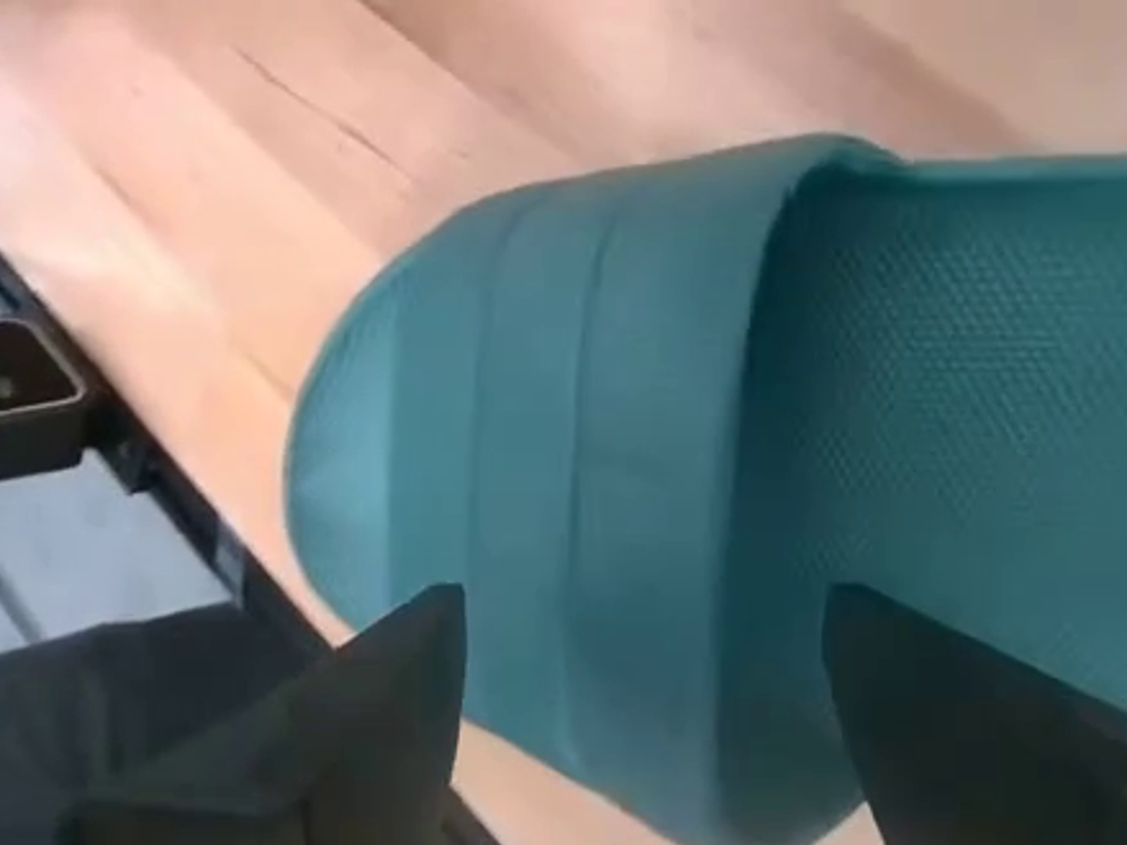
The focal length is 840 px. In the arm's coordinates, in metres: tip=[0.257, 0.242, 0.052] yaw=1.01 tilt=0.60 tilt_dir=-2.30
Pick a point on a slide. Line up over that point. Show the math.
Slide: at (794, 440)
Going straight down, the gripper lands at: (659, 602)
Offset right in the picture ≈ 0.009 m
Offset up in the picture ≈ 0.019 m
Picture right, in the arm's axes = (cos(yaw), sin(yaw)) = (cos(1.01), sin(1.01)) = (0.532, 0.847)
Picture up, in the arm's axes = (-sin(yaw), cos(yaw)) = (-0.847, 0.532)
Move = offset right * picture right + offset up * picture up = 0.009 * (0.532, 0.847) + 0.019 * (-0.847, 0.532) = (-0.011, 0.018) m
Goal = tip + move = (0.257, 0.242) + (-0.011, 0.018) = (0.246, 0.260) m
Length of the move = sqrt((-0.011)^2 + 0.018^2) = 0.021 m
Lined up to begin with (within 0.02 m)? 0.021 >= 0.02, so no
